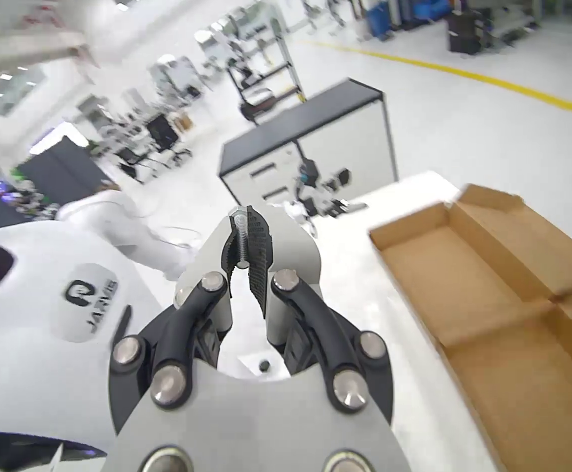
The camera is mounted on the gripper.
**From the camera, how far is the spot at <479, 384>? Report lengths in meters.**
0.445

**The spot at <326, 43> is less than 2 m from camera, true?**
No.

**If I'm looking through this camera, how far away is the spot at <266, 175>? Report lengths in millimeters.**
1026

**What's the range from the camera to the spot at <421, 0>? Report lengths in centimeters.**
373.3

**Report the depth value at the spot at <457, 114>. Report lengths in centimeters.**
217.9

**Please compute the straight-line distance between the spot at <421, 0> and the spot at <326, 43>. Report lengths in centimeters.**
195.5

